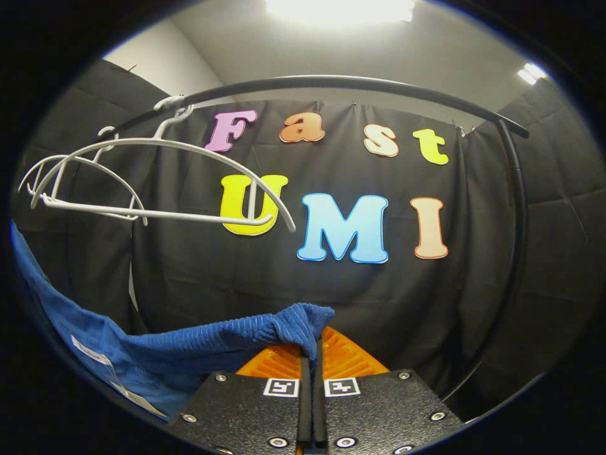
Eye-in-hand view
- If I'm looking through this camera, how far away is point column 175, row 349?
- About 11.2 centimeters.
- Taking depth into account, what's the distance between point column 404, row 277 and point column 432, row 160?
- Approximately 65.4 centimeters.
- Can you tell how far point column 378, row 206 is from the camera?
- Around 76.4 centimeters.
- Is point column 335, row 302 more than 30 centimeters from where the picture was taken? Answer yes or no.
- Yes.
